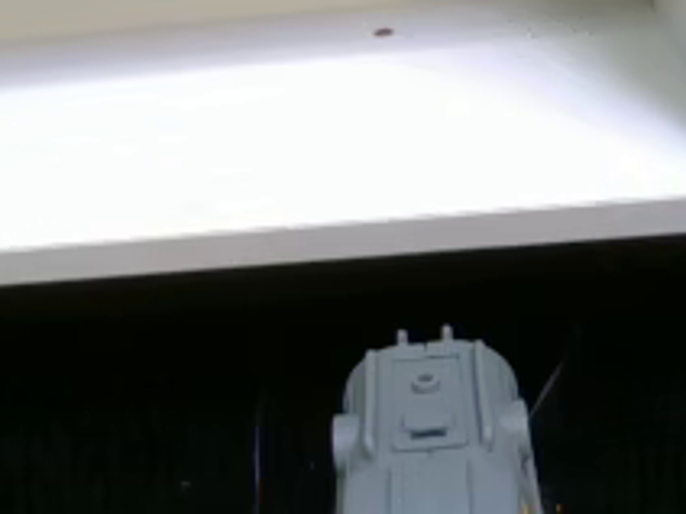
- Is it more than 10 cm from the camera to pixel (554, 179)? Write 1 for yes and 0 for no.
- 1
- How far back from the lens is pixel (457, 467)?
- 24.2 cm
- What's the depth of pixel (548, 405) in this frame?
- 36.8 cm
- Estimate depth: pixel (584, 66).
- 38.1 cm
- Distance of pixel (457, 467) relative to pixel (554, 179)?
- 10.4 cm
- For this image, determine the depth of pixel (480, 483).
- 23.7 cm
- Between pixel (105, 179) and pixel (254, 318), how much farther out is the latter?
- 9.7 cm
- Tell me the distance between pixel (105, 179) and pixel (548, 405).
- 17.0 cm
